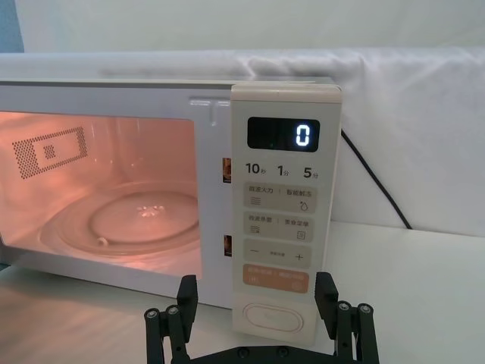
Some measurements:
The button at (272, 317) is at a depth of 28 centimeters.
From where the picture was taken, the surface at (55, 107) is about 26 centimeters away.
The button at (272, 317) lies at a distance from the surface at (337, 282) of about 15 centimeters.
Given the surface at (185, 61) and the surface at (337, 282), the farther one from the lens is the surface at (185, 61).
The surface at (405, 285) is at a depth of 39 centimeters.
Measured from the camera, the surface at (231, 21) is 60 centimeters away.
